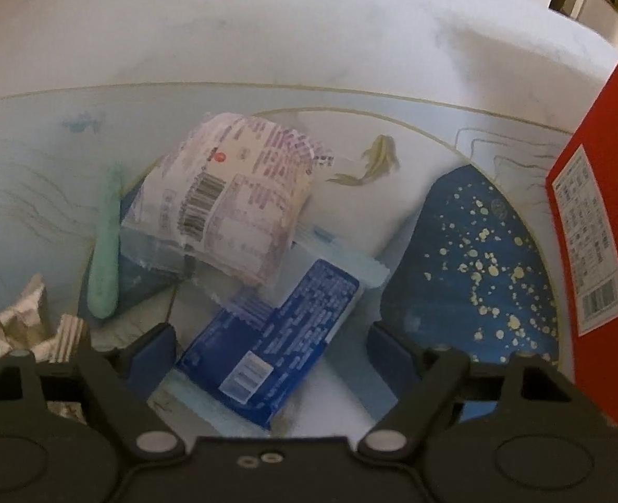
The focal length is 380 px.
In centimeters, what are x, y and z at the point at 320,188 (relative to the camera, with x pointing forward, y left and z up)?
(20.4, -0.6, 3.3)

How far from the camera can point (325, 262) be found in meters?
0.167

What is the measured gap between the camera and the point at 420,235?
0.639 feet

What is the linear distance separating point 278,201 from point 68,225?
124 millimetres

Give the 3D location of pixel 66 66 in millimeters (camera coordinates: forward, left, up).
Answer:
(254, 202, 157)

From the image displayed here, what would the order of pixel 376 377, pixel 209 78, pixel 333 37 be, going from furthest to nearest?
pixel 333 37 > pixel 209 78 > pixel 376 377

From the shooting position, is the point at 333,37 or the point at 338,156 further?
the point at 333,37

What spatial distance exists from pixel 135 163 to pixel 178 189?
0.267 ft

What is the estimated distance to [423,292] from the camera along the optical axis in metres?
0.180

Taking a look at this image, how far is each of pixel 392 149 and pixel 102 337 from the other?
0.187m

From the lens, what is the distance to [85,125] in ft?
0.720

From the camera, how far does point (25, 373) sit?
0.215 ft

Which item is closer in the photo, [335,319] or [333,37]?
[335,319]

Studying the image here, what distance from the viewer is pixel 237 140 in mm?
159

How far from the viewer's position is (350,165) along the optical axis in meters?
0.213

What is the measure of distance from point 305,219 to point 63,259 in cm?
12.9

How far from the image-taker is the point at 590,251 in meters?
0.167
